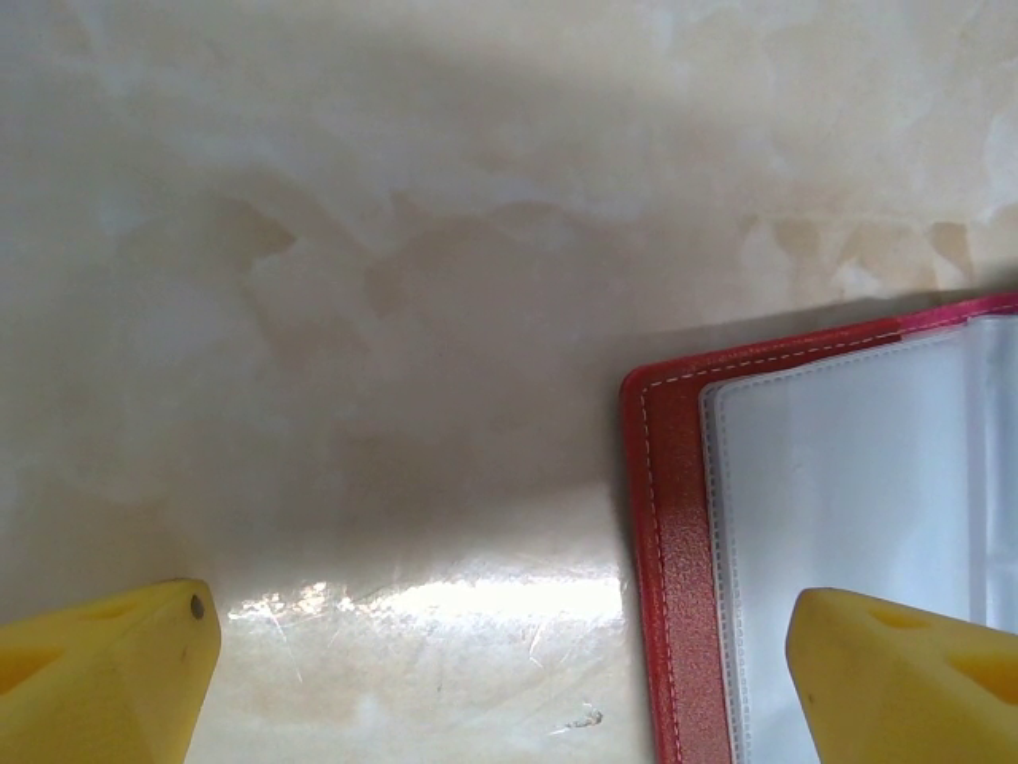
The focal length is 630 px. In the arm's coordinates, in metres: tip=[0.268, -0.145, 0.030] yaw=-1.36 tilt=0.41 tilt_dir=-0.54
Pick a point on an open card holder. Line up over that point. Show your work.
Open card holder: at (676, 540)
Where the gripper would land: (472, 561)
Error right in the picture ≈ 0.037 m
Error up in the picture ≈ 0.002 m
Picture right, in the arm's axes = (cos(yaw), sin(yaw)) = (cos(-1.36), sin(-1.36)) = (0.209, -0.978)
Picture up, in the arm's axes = (-sin(yaw), cos(yaw)) = (0.978, 0.209)
Move = error right × picture right + error up × picture up = 0.037 × (0.209, -0.978) + 0.002 × (0.978, 0.209) = (0.010, -0.036) m
Target = tip + move = (0.268, -0.145) + (0.010, -0.036) = (0.278, -0.181) m
Length of the move = √(0.010² + (-0.036)²) = 0.037 m
Lined up before the move (within 0.02 m)? 0.037 ≥ 0.02, so no
